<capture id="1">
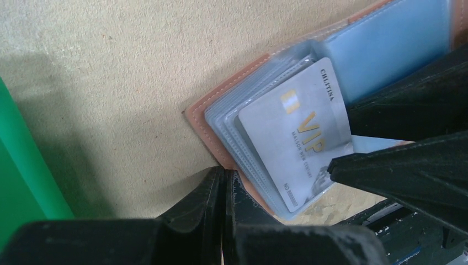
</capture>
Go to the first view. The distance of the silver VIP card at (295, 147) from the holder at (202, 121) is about 5.4 centimetres.
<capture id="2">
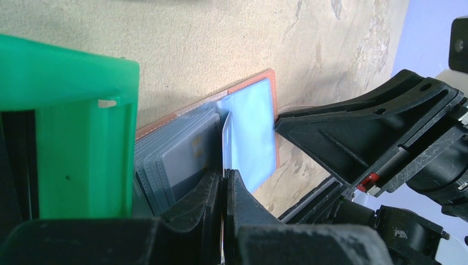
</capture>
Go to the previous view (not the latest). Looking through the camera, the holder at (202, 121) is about 13.2 centimetres away.
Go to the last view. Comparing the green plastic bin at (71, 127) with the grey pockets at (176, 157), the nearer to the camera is the green plastic bin.
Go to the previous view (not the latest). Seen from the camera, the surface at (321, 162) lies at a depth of 14.1 centimetres.
